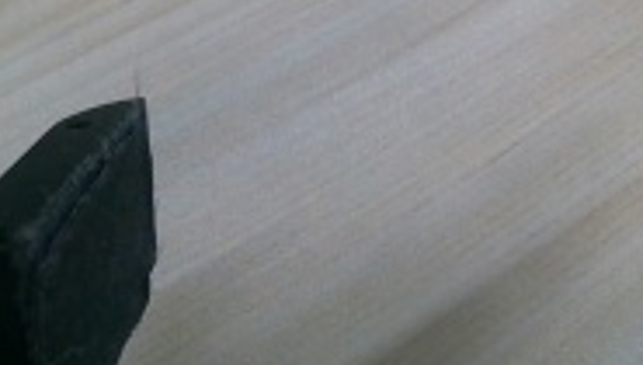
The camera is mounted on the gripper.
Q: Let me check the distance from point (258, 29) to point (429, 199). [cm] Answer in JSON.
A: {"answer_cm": 4.8}
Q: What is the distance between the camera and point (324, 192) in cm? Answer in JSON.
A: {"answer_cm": 13.8}
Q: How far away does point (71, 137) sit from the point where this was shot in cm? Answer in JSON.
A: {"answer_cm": 8.3}
